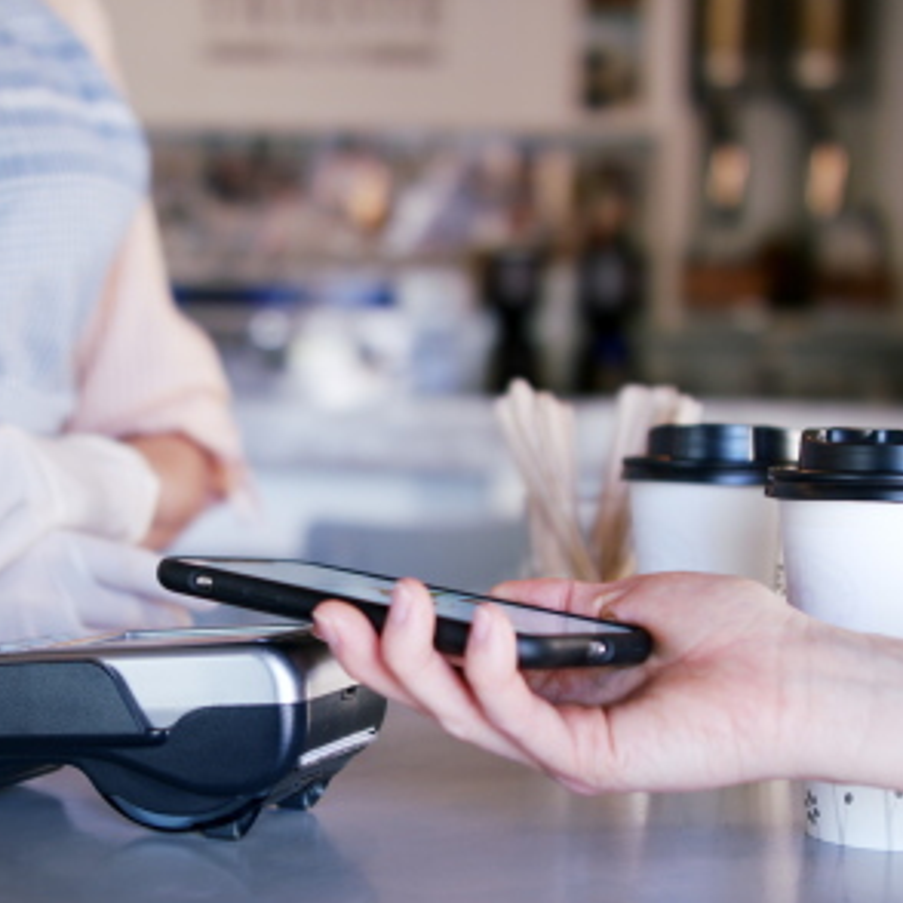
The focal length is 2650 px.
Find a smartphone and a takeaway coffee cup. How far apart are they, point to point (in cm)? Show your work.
Smartphone: at (376, 603), depth ≈ 83.0 cm
Takeaway coffee cup: at (895, 582), depth ≈ 89.3 cm
Difference across the image ≈ 17.6 cm
Depth difference = 89.3 - 83.0 = 6.3 cm
Distance = √(difference across the image² + depth difference²) = √(17.6² + 6.3²) = 18.7 cm
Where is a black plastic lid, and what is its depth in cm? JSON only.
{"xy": [895, 471], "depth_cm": 87.8}
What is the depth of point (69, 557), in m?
1.18
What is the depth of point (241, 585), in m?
0.85
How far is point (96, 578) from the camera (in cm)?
118.6
